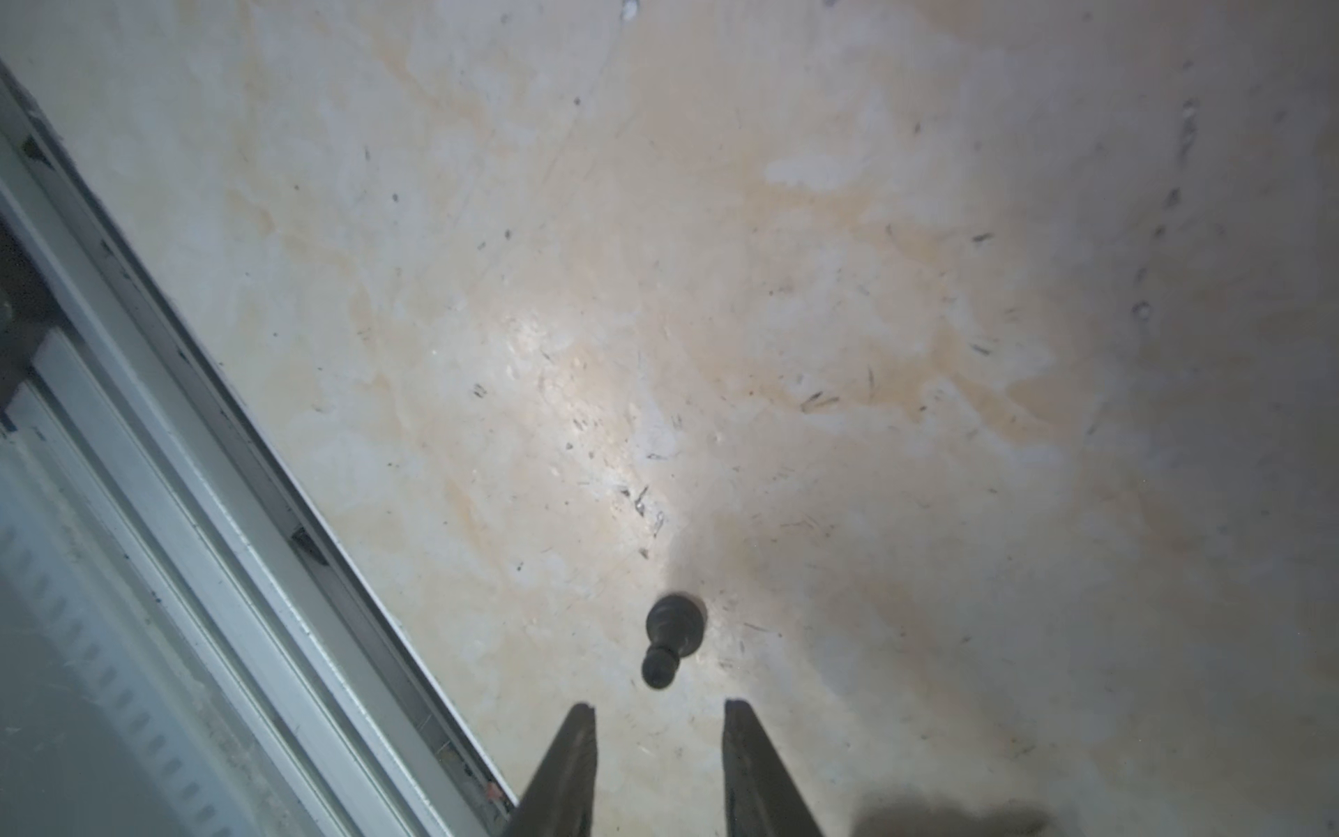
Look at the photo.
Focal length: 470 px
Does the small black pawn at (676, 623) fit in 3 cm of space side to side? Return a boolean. true
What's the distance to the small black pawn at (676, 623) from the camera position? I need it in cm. Roughly 11.8 cm.
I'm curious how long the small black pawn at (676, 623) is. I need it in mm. It comes to about 21 mm.
